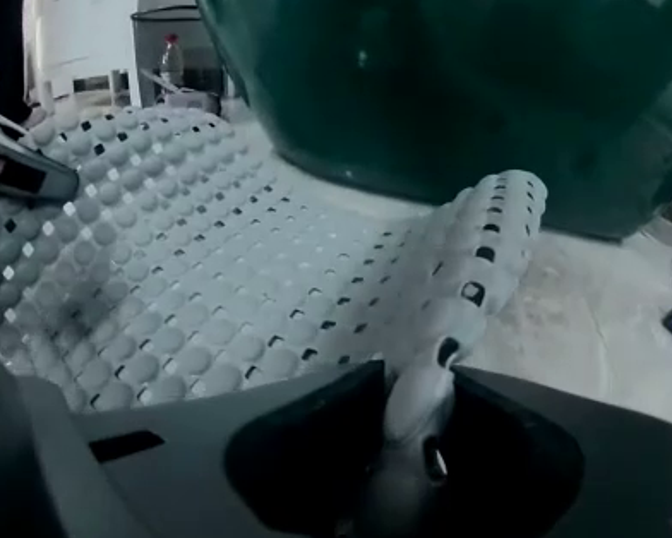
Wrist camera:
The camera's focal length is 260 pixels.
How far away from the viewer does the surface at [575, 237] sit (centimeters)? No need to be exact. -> I'd say 32 cm.
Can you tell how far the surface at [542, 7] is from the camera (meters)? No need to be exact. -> Roughly 0.11 m.
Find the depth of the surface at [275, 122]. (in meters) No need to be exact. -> 0.37 m or so.
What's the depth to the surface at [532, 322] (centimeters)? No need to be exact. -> The depth is 21 cm.
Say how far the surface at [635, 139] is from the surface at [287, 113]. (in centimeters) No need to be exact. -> Roughly 49 cm in a straight line.
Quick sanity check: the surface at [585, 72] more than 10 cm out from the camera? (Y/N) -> Y
